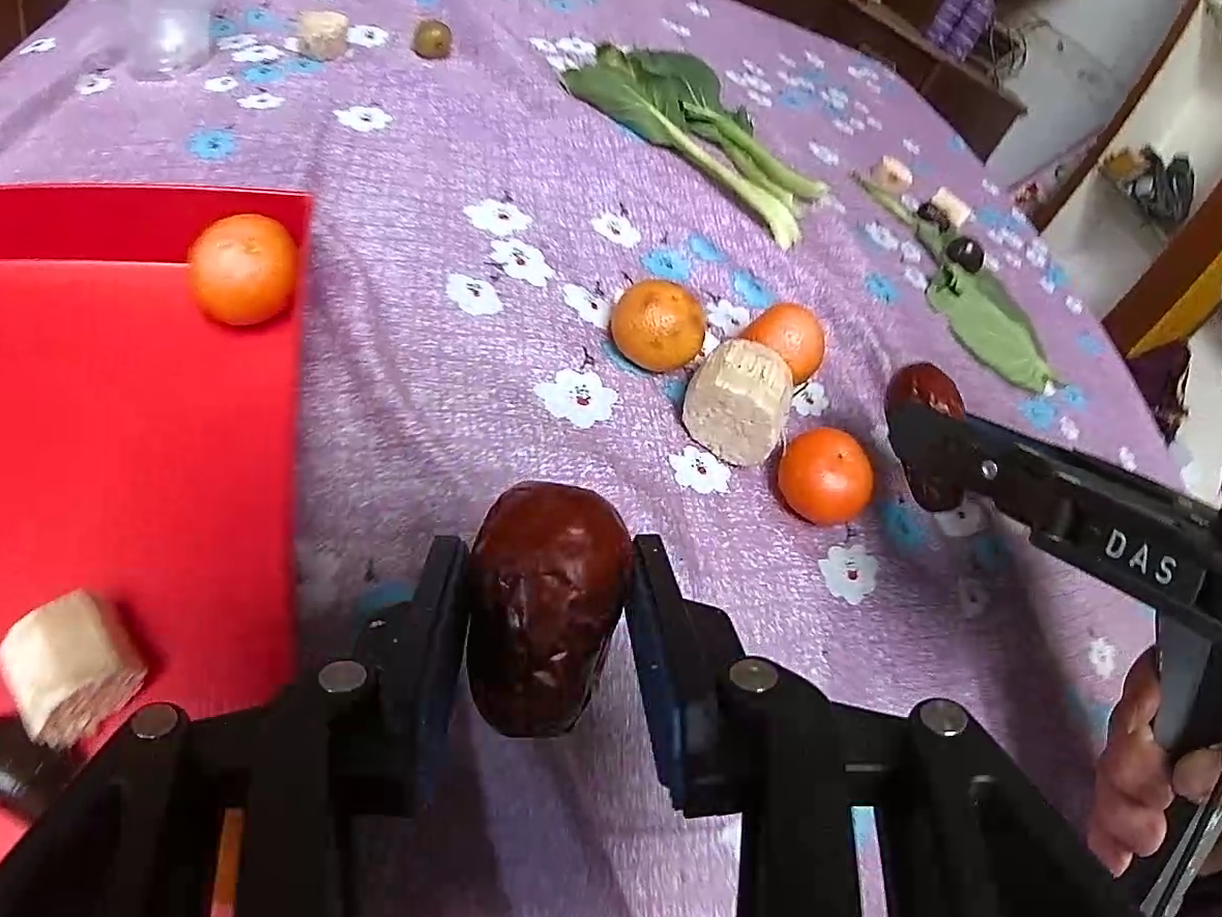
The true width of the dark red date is 2.6 cm.
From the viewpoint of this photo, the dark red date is 9.8 cm away.
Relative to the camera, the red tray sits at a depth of 15.3 cm.
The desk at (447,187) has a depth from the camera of 26.1 cm.
